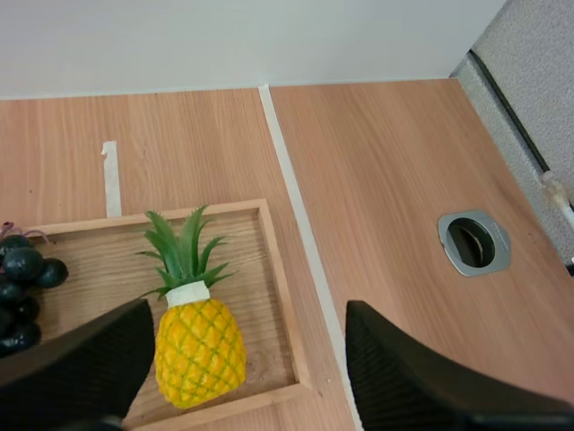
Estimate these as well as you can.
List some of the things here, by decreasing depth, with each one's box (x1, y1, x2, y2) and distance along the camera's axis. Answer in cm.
- wooden tray: [33, 199, 310, 431], 27.2 cm
- yellow toy pineapple: [142, 207, 246, 409], 20.8 cm

